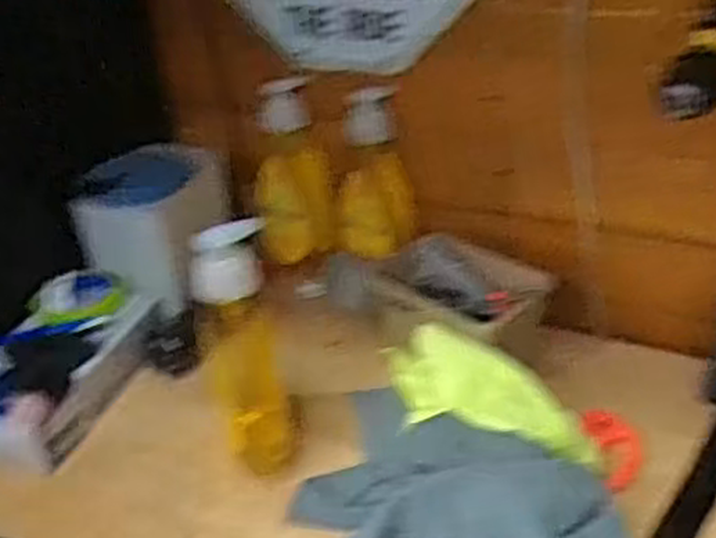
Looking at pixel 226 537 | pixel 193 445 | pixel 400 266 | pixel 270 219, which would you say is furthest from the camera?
pixel 270 219

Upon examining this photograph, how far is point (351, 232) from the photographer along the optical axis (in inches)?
40.38

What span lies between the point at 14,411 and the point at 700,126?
676 mm

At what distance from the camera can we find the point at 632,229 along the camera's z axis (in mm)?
903

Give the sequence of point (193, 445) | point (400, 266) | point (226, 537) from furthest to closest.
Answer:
point (400, 266)
point (193, 445)
point (226, 537)

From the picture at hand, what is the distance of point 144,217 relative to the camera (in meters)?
0.956

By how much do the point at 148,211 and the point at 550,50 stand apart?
44.1 cm

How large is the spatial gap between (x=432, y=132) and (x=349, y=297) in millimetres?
207

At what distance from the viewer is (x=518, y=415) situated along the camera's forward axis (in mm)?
753

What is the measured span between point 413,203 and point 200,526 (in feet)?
1.418

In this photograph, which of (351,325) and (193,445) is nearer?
(193,445)

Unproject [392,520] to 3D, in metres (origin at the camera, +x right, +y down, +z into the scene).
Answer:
(0.026, 0.190, 0.684)

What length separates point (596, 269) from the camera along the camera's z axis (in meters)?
0.955

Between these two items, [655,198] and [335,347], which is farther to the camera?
[335,347]

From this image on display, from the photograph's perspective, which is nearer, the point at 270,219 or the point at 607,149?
the point at 607,149

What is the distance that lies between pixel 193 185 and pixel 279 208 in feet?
0.365

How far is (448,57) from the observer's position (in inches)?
35.90

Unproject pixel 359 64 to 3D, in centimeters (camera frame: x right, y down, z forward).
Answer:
(0.1, -21.5, 94.9)

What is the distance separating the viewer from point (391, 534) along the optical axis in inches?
26.70

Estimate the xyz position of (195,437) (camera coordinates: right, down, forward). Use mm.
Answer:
(-152, 157, 839)

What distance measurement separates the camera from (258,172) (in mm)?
1041

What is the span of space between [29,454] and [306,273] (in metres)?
0.397

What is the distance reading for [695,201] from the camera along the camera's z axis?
85.8 cm
